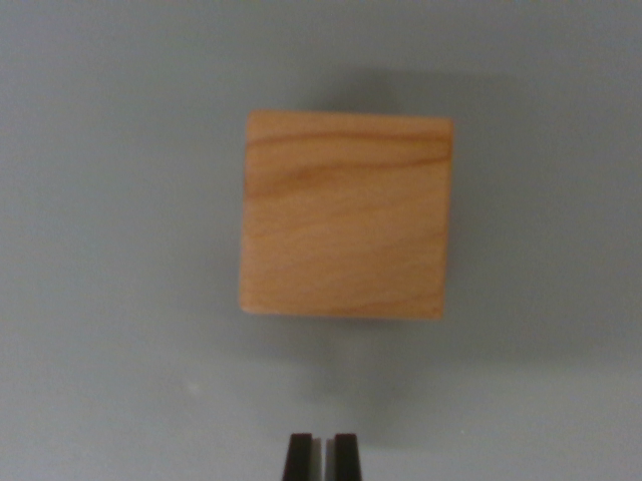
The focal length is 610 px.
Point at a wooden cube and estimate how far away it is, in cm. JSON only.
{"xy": [348, 189], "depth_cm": 13.0}
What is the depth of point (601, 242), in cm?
17.6
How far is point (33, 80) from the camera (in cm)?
16.9
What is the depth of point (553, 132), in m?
0.175
